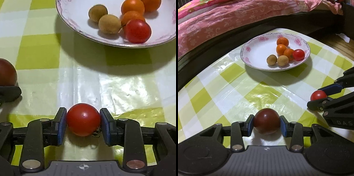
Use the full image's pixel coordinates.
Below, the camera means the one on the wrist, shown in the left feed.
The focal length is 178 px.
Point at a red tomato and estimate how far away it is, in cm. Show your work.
Position in the image: (83, 119)
Opposite edges: (83, 103), (83, 136)
Size in the image = 136 - 103 = 33 px
Real size ≈ 2.7 cm
Distance from the camera = focal length * real size / size in the image = 178 * 2.7 / 33 = 14.6 cm
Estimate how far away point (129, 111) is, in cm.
17.2
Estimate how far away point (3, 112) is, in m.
0.174
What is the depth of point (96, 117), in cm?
13.7
